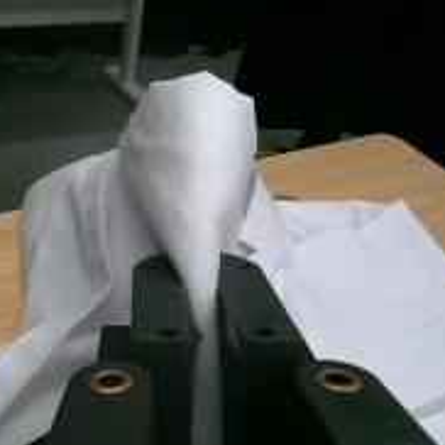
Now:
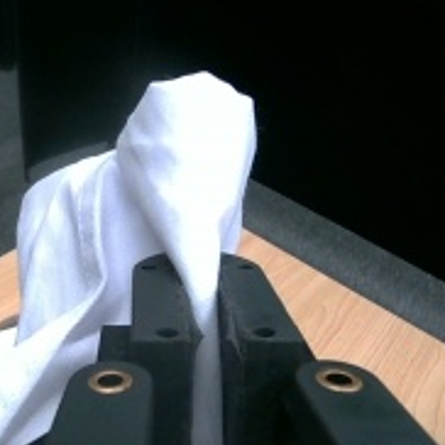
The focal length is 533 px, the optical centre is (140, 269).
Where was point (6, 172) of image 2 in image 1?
hidden
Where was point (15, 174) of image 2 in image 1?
hidden
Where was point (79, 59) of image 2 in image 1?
[302, 50]
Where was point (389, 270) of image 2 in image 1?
out of view
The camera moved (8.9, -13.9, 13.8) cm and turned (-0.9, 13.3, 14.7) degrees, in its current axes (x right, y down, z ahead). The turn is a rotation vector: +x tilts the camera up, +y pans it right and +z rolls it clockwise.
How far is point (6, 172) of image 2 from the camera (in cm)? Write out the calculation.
Same point in image 1: hidden, so can't triangulate
Depth by eye ≈ 164.4 cm
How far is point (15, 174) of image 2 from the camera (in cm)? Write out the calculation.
Same point in image 1: hidden, so can't triangulate
Depth by eye ≈ 164.2 cm
